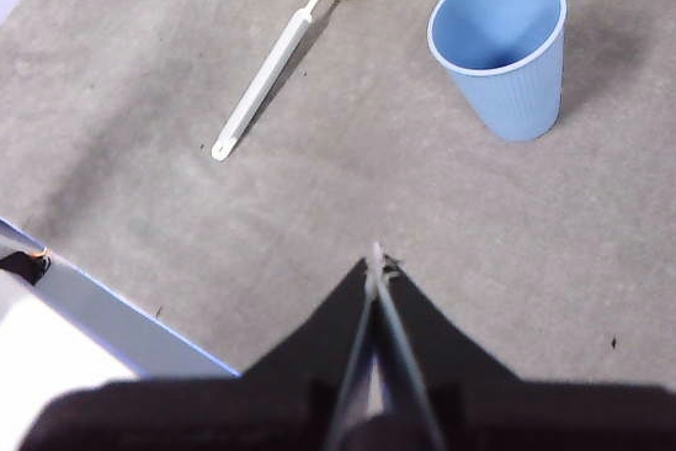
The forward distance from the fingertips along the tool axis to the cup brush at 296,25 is 0.42m.
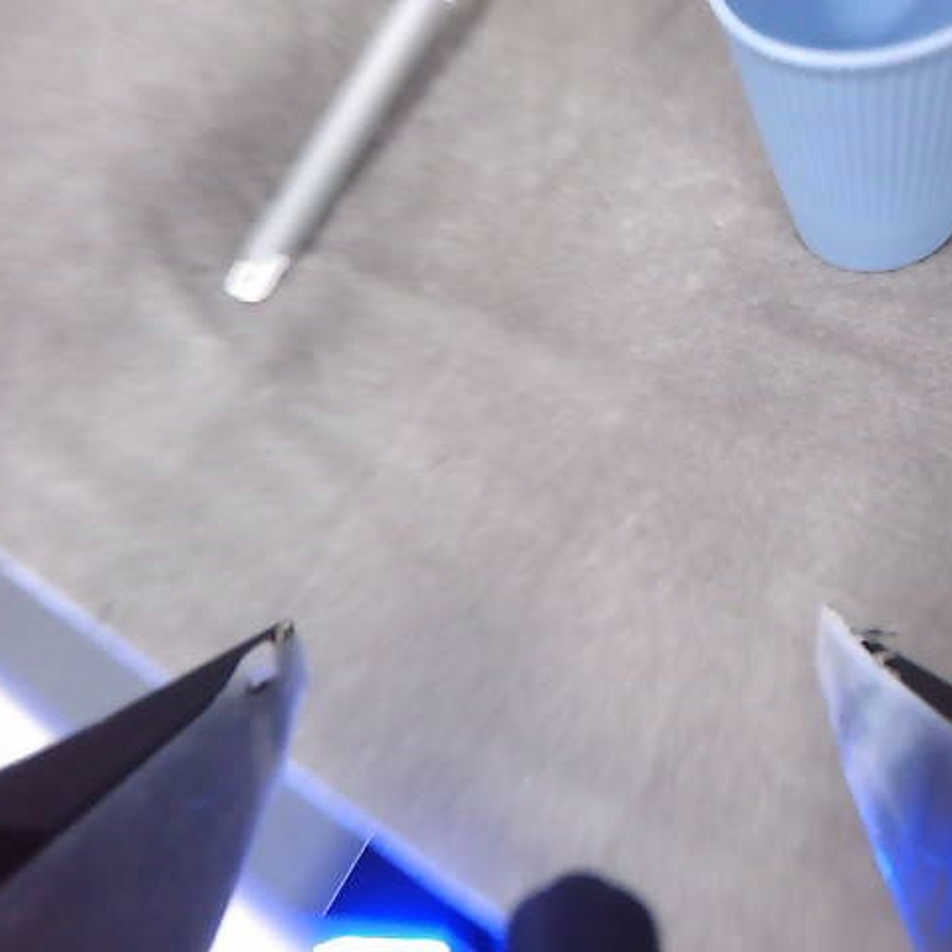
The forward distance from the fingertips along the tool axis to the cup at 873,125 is 0.12m.
